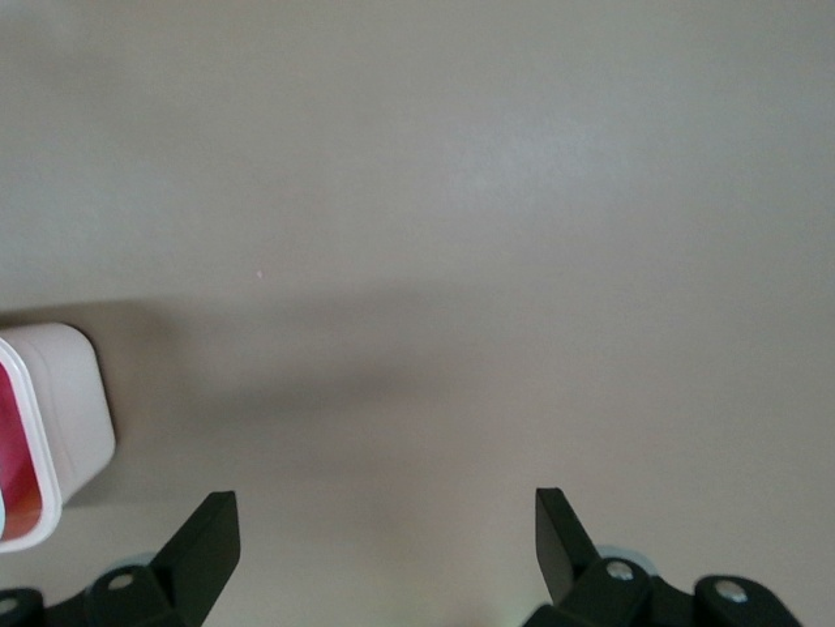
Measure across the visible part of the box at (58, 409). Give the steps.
Actual size ≈ 22.5 cm
Opposite edges: (58, 323), (58, 523)
Apparent size = 523 - 323 = 200 px
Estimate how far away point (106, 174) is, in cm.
58.6
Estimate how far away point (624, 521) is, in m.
0.63
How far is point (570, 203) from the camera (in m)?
0.56
